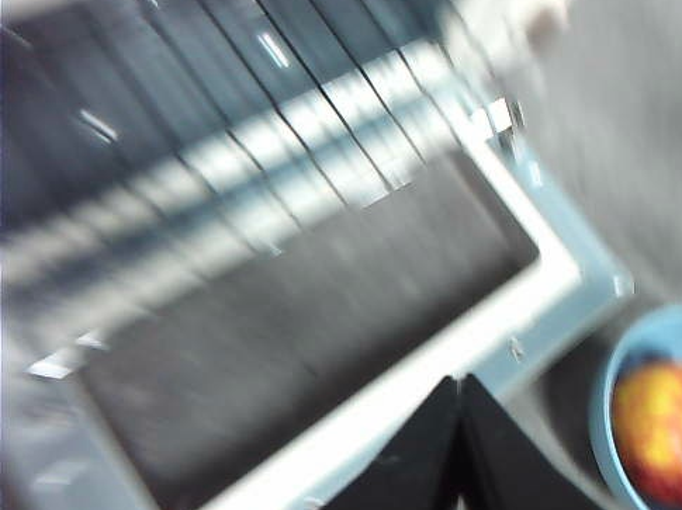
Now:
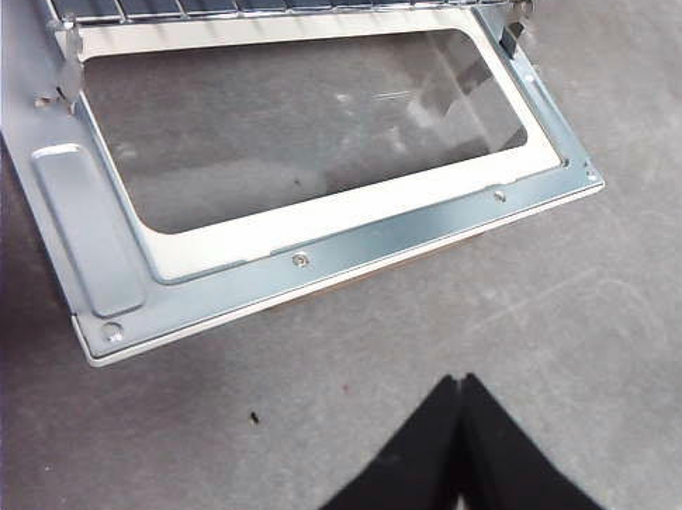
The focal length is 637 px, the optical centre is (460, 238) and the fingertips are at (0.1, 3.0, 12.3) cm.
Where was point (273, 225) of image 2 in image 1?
[287, 472]
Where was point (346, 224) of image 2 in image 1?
[359, 441]
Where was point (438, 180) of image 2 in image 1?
[449, 342]
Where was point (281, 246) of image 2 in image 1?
[293, 497]
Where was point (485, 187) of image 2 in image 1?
[500, 337]
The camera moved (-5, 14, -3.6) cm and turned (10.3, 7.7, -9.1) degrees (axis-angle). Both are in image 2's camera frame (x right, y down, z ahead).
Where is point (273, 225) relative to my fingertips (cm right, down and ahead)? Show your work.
In image 1: (287, 472)
Lens distortion: small
Corrected for the turn = (287, 472) rotated by (-10.3, -7.7, 9.1) degrees = (120, 586)
Shift in y = 586 - 225 = 361 px
Pixels from centre = 586 - 238 = 348 px
Depth = (focal length * move down - pixels from centre * move ahead) / shift = (637 * 14 - 348 * (-3.6)) / 361 = (8918 - (-1252.8)) / 361 = 10170.8 / 361 = 28.2 cm
Right of the camera = (x - centre x) * depth / focal length = (273 - 460) * 28.2 / 637 = -8.3 cm
Down from the camera = (y - centre y) * depth / focal length = (225 - 238) * 28.2 / 637 = -0.6 cm
Offset = (right, down, depth) - fingertips = (-8.3, -0.6, 28.2) - (0.1, 3.0, 12.3) = (-8.4, -3.6, 15.9) cm
Would closing now pinch that exact spot? no
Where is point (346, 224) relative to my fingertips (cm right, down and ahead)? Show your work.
In image 1: (359, 441)
Lens distortion: small
Corrected for the turn = (359, 441) rotated by (-10.3, -7.7, 9.1) degrees = (213, 558)
Shift in y = 558 - 224 = 334 px
Pixels from centre = 558 - 238 = 320 px
Depth = (focal length * move down - pixels from centre * move ahead) / shift = (637 * 14 - 320 * (-3.6)) / 334 = (8918 - (-1152)) / 334 = 10070 / 334 = 30.1 cm
Right of the camera = (x - centre x) * depth / focal length = (346 - 460) * 30.1 / 637 = -5.4 cm
Down from the camera = (y - centre y) * depth / focal length = (224 - 238) * 30.1 / 637 = -0.7 cm
Offset = (right, down, depth) - fingertips = (-5.4, -0.7, 30.1) - (0.1, 3.0, 12.3) = (-5.5, -3.7, 17.8) cm
Would closing now pinch that exact spot? no
